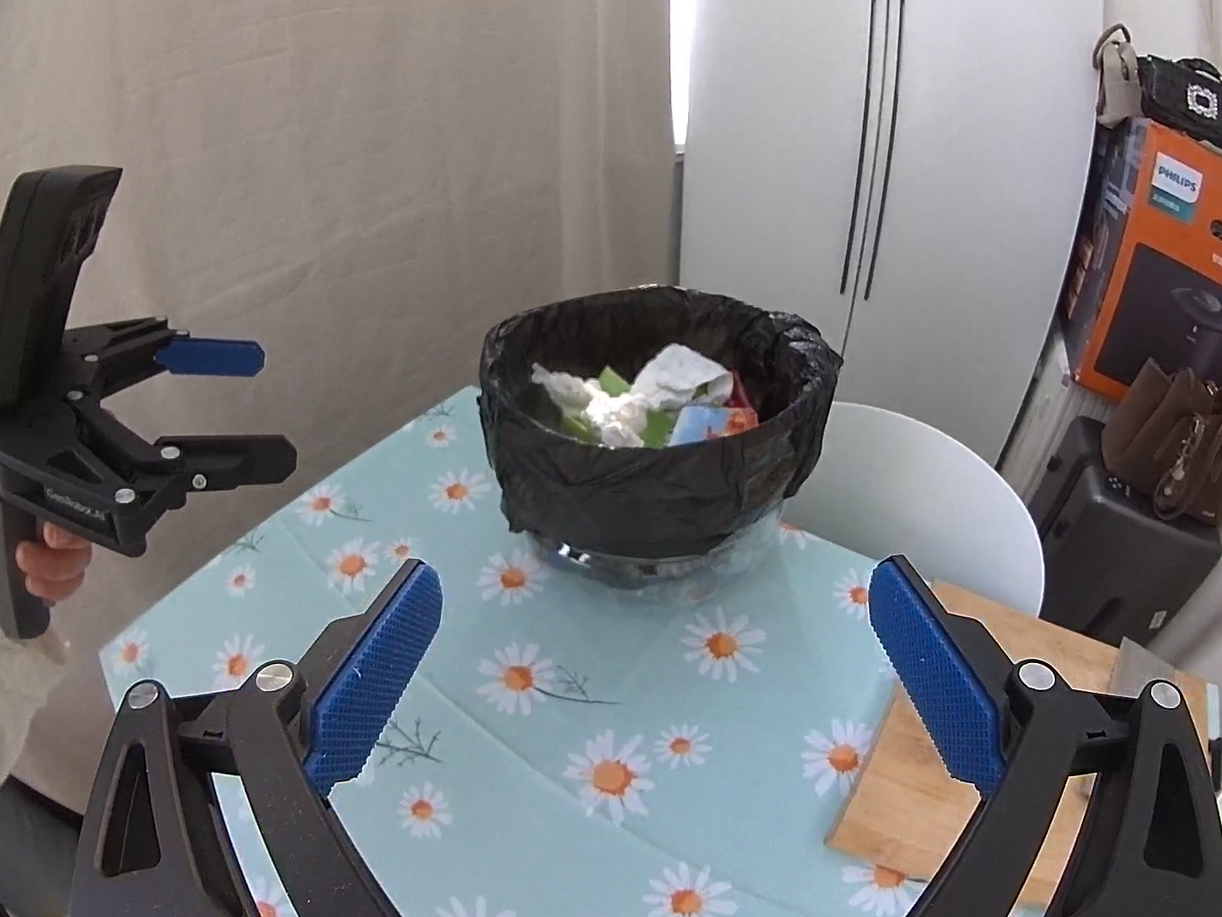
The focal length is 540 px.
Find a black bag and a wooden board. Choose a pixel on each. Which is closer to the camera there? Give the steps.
Black bag: at (656, 504), depth ≈ 30.3 cm
Wooden board: at (904, 813), depth ≈ 24.8 cm
Depths: 24.8 < 30.3
Closer to the camera: wooden board
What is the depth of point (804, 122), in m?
1.087
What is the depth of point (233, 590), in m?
0.390
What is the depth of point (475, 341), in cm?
95.2
